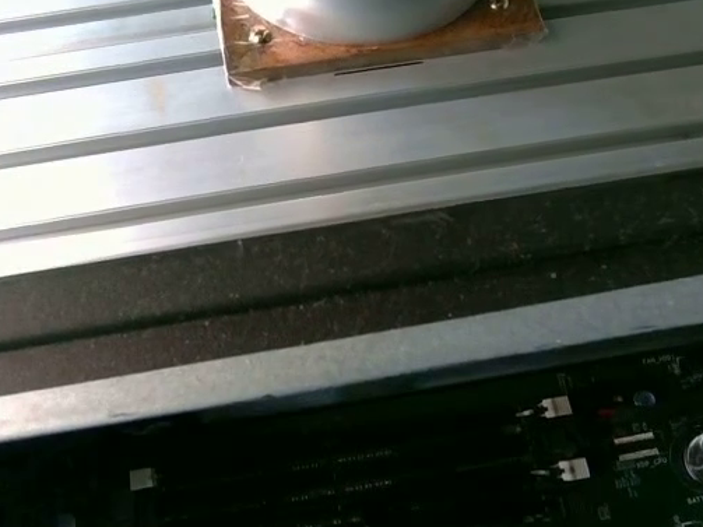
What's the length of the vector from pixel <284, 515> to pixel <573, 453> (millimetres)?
Around 100mm.
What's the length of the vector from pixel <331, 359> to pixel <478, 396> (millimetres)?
Around 158mm.
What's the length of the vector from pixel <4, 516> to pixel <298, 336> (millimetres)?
Around 188mm.
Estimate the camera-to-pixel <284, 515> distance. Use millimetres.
It's roughly 189mm from the lens.
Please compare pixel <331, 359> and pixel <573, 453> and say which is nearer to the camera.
Should be pixel <331, 359>.
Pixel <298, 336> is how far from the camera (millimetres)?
Maybe 62mm.
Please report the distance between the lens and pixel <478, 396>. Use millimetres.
Looks like 206mm.
